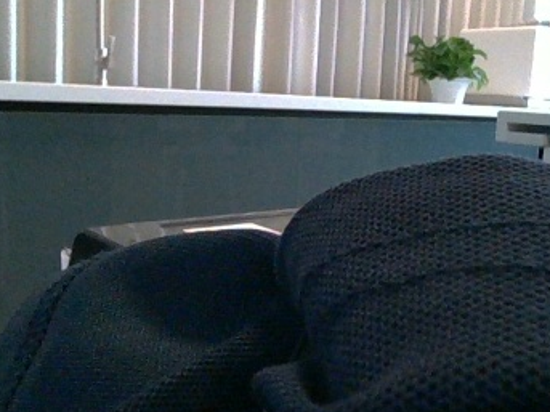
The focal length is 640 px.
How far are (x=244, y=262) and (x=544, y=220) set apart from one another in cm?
5.1

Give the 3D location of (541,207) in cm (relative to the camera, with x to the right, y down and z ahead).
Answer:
(3.0, 0.0, 7.2)

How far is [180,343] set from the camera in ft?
0.340

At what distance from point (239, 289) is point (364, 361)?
0.040 metres

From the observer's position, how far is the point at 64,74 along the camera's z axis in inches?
78.43

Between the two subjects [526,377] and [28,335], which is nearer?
[526,377]

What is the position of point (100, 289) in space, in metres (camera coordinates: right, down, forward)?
(-0.030, 0.014, 0.111)

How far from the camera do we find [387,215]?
0.252ft

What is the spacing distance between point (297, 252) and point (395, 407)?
2.6 centimetres

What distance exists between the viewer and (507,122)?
80.8 cm

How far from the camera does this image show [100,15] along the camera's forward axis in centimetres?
200.4

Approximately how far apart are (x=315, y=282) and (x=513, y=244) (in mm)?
23

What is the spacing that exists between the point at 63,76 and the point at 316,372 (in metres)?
2.071

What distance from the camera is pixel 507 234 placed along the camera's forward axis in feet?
0.230

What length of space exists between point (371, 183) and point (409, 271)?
0.61 inches

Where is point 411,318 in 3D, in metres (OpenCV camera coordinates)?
(0.015, 0.012, 0.068)

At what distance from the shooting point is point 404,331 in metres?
0.068

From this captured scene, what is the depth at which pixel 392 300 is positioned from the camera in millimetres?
70

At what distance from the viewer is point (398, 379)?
0.065 m
